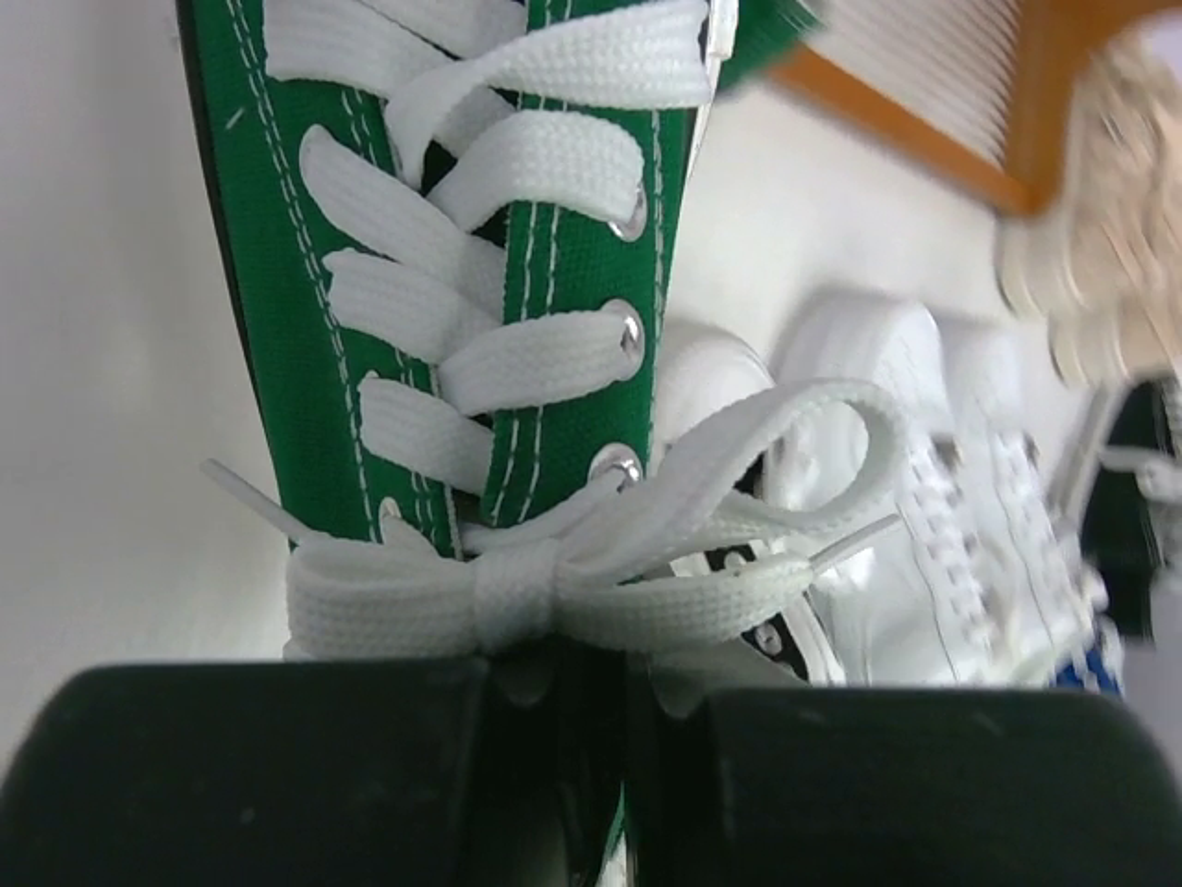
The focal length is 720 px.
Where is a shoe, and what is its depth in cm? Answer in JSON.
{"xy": [1053, 627], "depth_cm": 36.4}
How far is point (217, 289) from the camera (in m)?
0.23
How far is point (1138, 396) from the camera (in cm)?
62.6
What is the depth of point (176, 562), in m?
0.22
